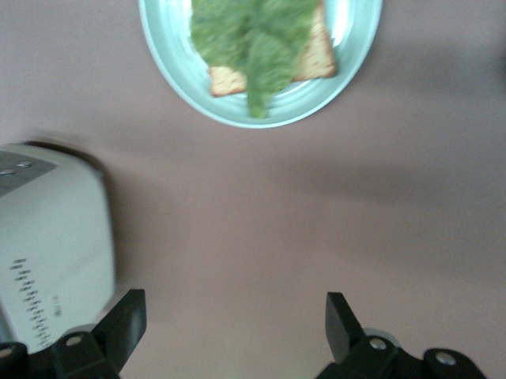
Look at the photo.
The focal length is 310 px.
1. 30 centimetres forward along the gripper axis — would that still leave it short of the toaster seen at (47, 238)? Reply YES or NO.
NO.
2. How much should the claw move across and up or down to aim at the toaster seen at (47, 238)?
19.1 centimetres left; 0.7 centimetres up.
